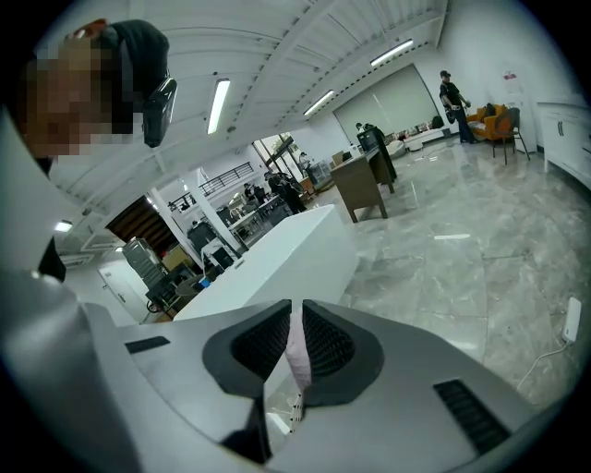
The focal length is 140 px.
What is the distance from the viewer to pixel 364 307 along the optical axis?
79.7 centimetres

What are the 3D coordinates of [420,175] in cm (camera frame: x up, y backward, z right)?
(91.2, -179.3, 205.9)

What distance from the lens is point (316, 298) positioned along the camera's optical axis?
81.4 centimetres

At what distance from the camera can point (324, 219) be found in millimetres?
942

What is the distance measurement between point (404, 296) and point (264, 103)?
4318 mm

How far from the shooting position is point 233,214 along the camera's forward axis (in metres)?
3.63

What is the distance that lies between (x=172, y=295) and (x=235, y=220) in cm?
239.8

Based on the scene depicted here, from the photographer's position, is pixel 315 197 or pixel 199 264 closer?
pixel 199 264

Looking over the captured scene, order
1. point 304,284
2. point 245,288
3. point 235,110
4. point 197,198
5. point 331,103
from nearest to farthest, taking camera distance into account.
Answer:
1. point 245,288
2. point 304,284
3. point 235,110
4. point 197,198
5. point 331,103

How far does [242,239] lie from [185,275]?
5.553 feet

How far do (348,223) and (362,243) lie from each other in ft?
1.99

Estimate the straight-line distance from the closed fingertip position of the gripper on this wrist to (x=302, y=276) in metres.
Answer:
0.69

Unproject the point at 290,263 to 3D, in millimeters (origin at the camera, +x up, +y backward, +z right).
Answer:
(-175, -729, -35)

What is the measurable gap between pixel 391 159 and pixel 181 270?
629.1 centimetres

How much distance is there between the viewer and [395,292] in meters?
0.75

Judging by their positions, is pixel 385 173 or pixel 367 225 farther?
pixel 385 173

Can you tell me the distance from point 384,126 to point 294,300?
5.85 m

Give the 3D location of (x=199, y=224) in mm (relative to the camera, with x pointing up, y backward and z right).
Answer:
(144, -3095, -2429)

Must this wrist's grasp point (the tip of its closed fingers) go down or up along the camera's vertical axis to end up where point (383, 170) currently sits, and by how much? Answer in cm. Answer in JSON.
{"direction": "up", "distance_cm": 94.4}

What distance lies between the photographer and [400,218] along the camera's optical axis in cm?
131.4

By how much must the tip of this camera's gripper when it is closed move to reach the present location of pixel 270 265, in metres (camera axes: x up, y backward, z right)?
(-0.141, -0.650, -0.142)

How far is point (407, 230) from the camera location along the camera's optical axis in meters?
1.11

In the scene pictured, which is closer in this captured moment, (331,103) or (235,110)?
(235,110)

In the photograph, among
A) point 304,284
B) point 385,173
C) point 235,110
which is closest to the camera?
point 304,284

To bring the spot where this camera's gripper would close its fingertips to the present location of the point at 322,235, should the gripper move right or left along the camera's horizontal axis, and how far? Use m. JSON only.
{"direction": "right", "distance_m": 0.176}

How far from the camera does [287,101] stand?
3034 mm

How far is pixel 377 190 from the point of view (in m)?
1.35
